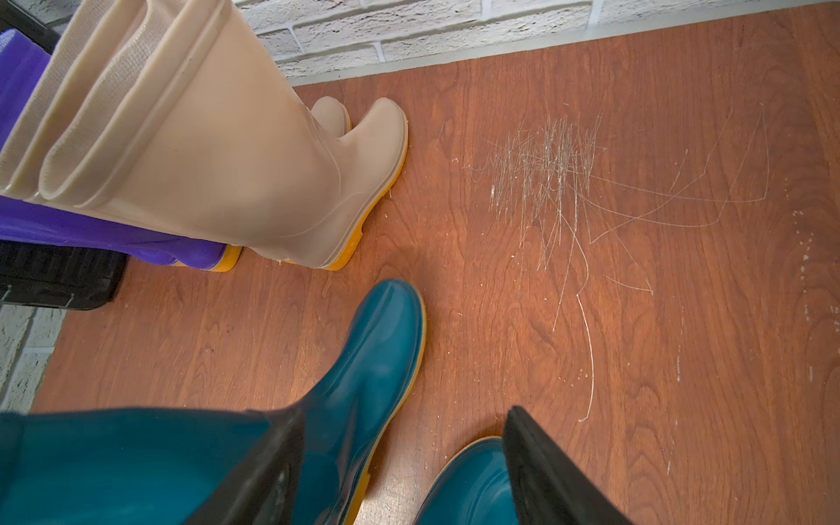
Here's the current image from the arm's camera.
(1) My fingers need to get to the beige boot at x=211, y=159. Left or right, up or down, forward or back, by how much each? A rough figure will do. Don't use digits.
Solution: left by one hundred forty millimetres; up by fifty-three millimetres; forward by one hundred fifty-three millimetres
